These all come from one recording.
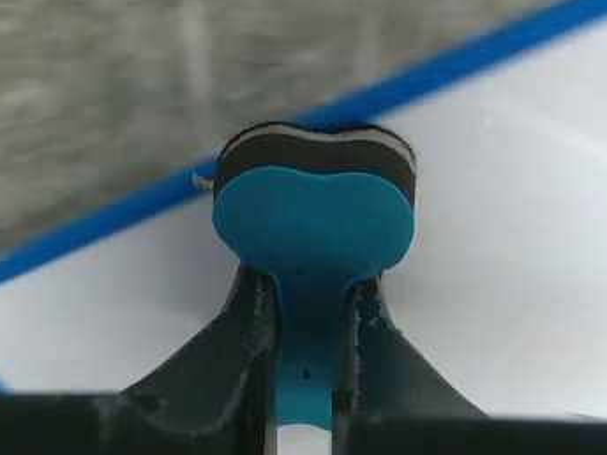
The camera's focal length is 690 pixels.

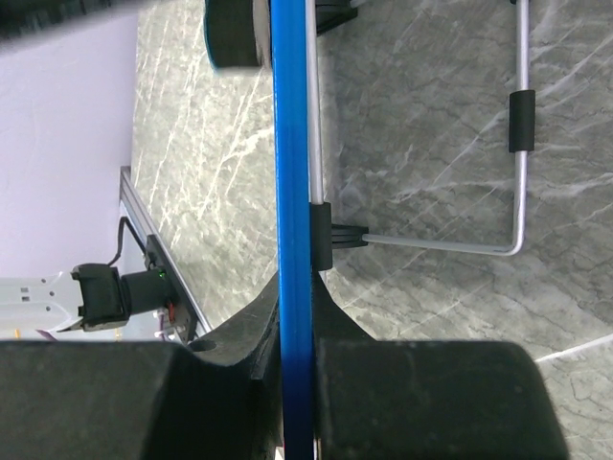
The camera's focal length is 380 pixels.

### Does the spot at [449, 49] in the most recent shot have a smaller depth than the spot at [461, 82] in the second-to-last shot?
no

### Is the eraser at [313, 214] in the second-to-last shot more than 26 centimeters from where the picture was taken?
no

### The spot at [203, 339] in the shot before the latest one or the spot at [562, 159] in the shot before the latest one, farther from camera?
the spot at [562, 159] in the shot before the latest one

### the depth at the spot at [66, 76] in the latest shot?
59.9 centimeters

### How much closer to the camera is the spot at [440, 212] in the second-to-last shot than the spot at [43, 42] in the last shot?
41.0 centimeters

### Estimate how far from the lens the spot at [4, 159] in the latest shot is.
62.3 centimeters

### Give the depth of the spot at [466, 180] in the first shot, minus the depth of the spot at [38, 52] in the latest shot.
-41.9 centimeters

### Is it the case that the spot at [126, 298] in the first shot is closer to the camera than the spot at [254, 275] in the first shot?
no

